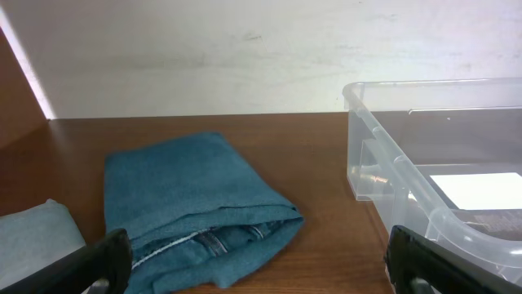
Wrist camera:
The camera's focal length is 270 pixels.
L/R of the pale grey cloth near x=41, y=236 w.r.t. gripper: Left.
end effector tip to the blue cloth near x=209, y=223 distance: 18 cm.
the pale grey cloth near x=41, y=236 distance along gripper axis: 13 cm.
